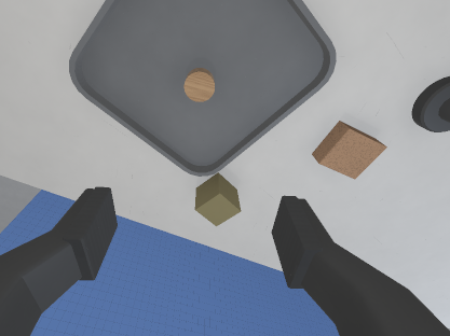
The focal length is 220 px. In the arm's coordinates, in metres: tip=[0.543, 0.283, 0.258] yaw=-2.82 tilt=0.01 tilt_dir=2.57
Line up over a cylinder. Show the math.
Cylinder: at (200, 85)
Going straight down, the gripper lands at: (202, 73)
Gap right in the picture ≈ -0.003 m
Gap up in the picture ≈ -0.017 m
Picture right, in the arm's axes = (cos(yaw), sin(yaw)) = (cos(-2.82), sin(-2.82)) = (-0.949, -0.316)
Picture up, in the arm's axes = (-sin(yaw), cos(yaw)) = (0.316, -0.949)
Move = gap right * picture right + gap up * picture up = -0.003 * (-0.949, -0.316) + (-0.017) * (0.316, -0.949) = (-0.003, 0.017) m
Goal = tip + move = (0.543, 0.283) + (-0.003, 0.017) = (0.540, 0.300) m
Length of the move = sqrt((-0.003)^2 + 0.017^2) = 0.017 m
Lined up to begin with (within 0.02 m)? 0.017 < 0.02, so yes
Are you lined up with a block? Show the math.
Block: at (217, 199)
Going straight down, the gripper lands at: (202, 73)
Gap right in the picture ≈ 0.035 m
Gap up in the picture ≈ -0.207 m
Picture right, in the arm's axes = (cos(yaw), sin(yaw)) = (cos(-2.82), sin(-2.82)) = (-0.949, -0.316)
Picture up, in the arm's axes = (-sin(yaw), cos(yaw)) = (0.316, -0.949)
Move = gap right * picture right + gap up * picture up = 0.035 * (-0.949, -0.316) + (-0.207) * (0.316, -0.949) = (-0.099, 0.185) m
Goal = tip + move = (0.543, 0.283) + (-0.099, 0.185) = (0.444, 0.468) m
Length of the move = sqrt((-0.099)^2 + 0.185^2) = 0.210 m
Lined up (within 0.02 m)? 0.210 >= 0.02, so no
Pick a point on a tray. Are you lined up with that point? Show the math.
Tray: at (212, 28)
Going straight down, the gripper lands at: (202, 73)
Gap right in the picture ≈ 0.009 m
Gap up in the picture ≈ 0.057 m
Picture right, in the arm's axes = (cos(yaw), sin(yaw)) = (cos(-2.82), sin(-2.82)) = (-0.949, -0.316)
Picture up, in the arm's axes = (-sin(yaw), cos(yaw)) = (0.316, -0.949)
Move = gap right * picture right + gap up * picture up = 0.009 * (-0.949, -0.316) + 0.057 * (0.316, -0.949) = (0.009, -0.057) m
Goal = tip + move = (0.543, 0.283) + (0.009, -0.057) = (0.552, 0.226) m
Length of the move = sqrt(0.009^2 + (-0.057)^2) = 0.058 m
Lined up (within 0.02 m)? 0.058 >= 0.02, so no
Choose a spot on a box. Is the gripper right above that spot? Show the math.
Box: at (348, 150)
Going straight down, the gripper lands at: (202, 73)
Gap right in the picture ≈ 0.245 m
Gap up in the picture ≈ -0.111 m
Picture right, in the arm's axes = (cos(yaw), sin(yaw)) = (cos(-2.82), sin(-2.82)) = (-0.949, -0.316)
Picture up, in the arm's axes = (-sin(yaw), cos(yaw)) = (0.316, -0.949)
Move = gap right * picture right + gap up * picture up = 0.245 * (-0.949, -0.316) + (-0.111) * (0.316, -0.949) = (-0.268, 0.028) m
Goal = tip + move = (0.543, 0.283) + (-0.268, 0.028) = (0.275, 0.311) m
Length of the move = sqrt((-0.268)^2 + 0.028^2) = 0.269 m
Lined up (within 0.02 m)? 0.269 >= 0.02, so no
